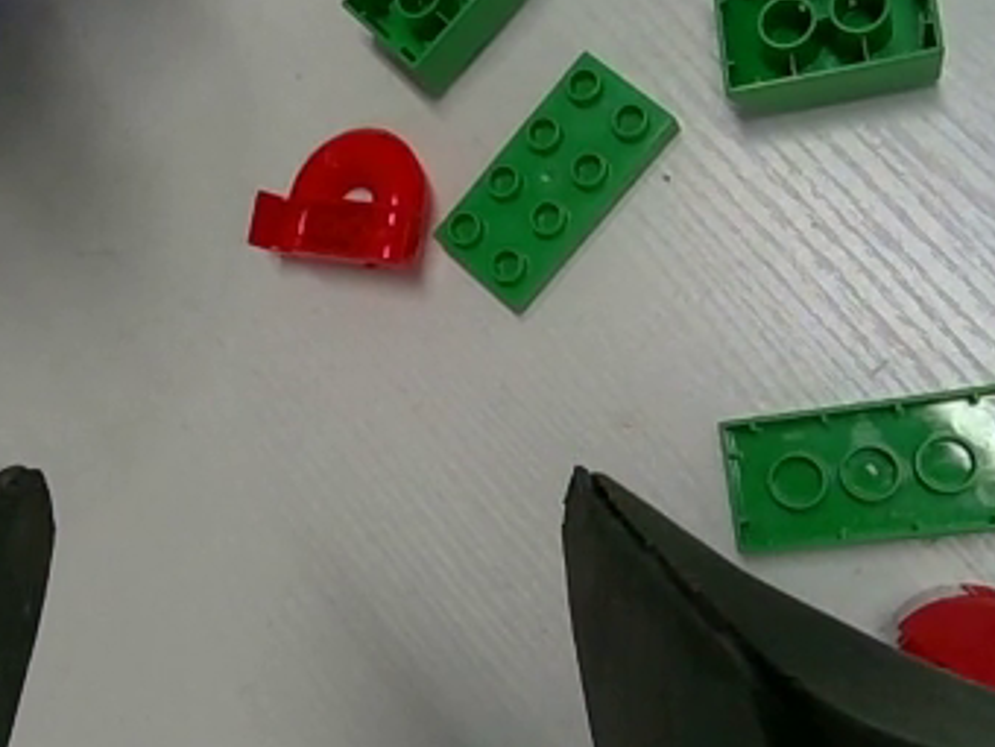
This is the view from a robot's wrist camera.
1. Suppose someone pokes the red lego at (317, 221) so it slides right in the picture; does it go toward the centre or away from the centre of the frame?
toward the centre
2. Before grasping, the arm should get the red lego at (317, 221) into the image centre. Should the camera yaw left or right?
left
